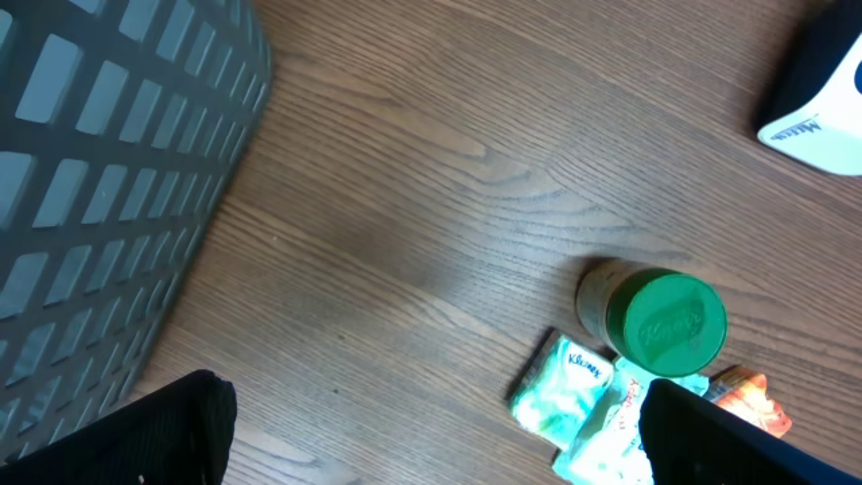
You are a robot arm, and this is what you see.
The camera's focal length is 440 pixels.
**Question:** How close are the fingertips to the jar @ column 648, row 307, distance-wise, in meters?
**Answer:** about 0.215 m

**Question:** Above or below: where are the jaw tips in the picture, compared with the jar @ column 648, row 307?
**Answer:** below

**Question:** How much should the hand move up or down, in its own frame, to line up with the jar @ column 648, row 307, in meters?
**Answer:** 0.079 m down

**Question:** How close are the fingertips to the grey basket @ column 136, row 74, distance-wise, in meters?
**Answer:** about 0.161 m

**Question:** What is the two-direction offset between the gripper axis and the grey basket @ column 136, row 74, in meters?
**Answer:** 0.110 m left and 0.058 m up

